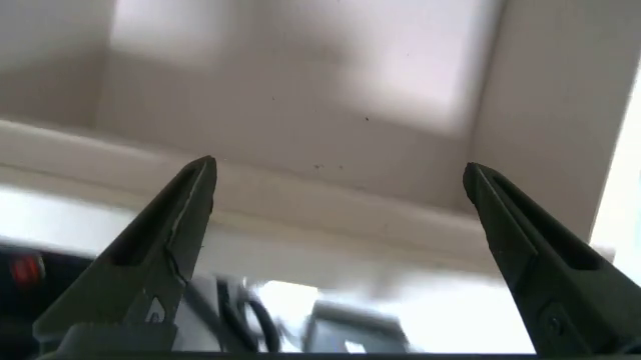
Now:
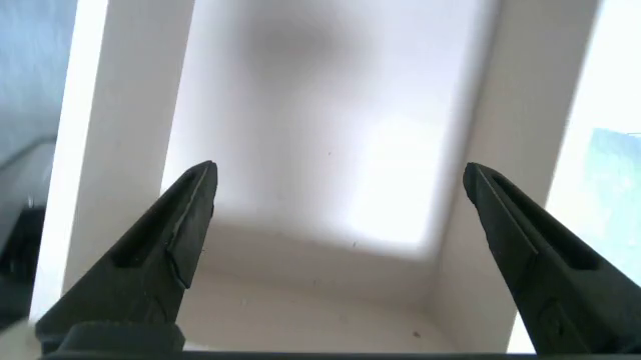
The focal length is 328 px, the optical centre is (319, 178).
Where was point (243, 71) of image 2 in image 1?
[186, 65]
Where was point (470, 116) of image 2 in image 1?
[473, 135]
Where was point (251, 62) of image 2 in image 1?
[197, 54]
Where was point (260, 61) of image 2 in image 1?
[209, 53]
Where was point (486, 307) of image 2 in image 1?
out of view
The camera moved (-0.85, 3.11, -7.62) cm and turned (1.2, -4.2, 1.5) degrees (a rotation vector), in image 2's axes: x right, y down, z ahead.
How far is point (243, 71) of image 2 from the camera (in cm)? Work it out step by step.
Match in image 1: (186, 65)
Lens distortion: small
Corrected for the turn = (186, 65) rotated by (-1.2, 4.2, -1.5) degrees = (211, 79)
Shift in x = 211 - 243 = -32 px
Pixels from centre = 211 - 319 = -108 px
Depth = (focal length * move right - pixels from centre * move ahead) / shift = (328 * (-0.85) - (-108) * (-7.62)) / (-32) = (-278.8 - 822.96) / (-32) = -1101.76 / (-32) = 34.4 cm
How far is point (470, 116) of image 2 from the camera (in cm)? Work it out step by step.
Match in image 1: (473, 135)
Lens distortion: small
Corrected for the turn = (473, 135) rotated by (-1.2, 4.2, -1.5) degrees = (502, 136)
Shift in x = 502 - 470 = 32 px
Pixels from centre = 502 - 319 = 183 px
Depth = (focal length * move right - pixels from centre * move ahead) / shift = (328 * (-0.85) - 183 * (-7.62)) / 32 = (-278.8 - (-1394.46)) / 32 = 1115.66 / 32 = 34.9 cm
